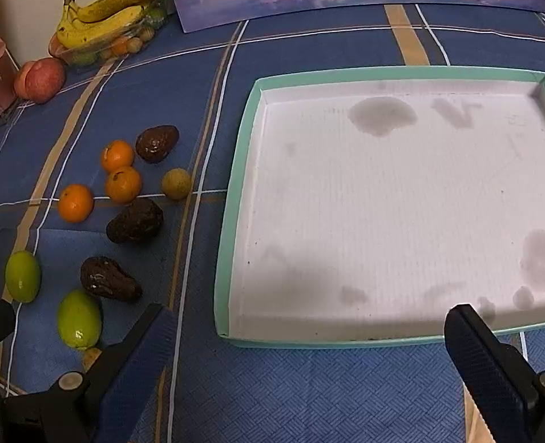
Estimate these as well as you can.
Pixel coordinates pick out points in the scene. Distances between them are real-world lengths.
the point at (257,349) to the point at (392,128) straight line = 21.1 cm.
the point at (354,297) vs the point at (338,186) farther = The point at (338,186).
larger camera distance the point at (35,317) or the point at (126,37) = The point at (126,37).
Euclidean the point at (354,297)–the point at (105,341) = 19.8 cm.
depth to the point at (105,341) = 25.1 cm.
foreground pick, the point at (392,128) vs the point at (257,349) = The point at (257,349).
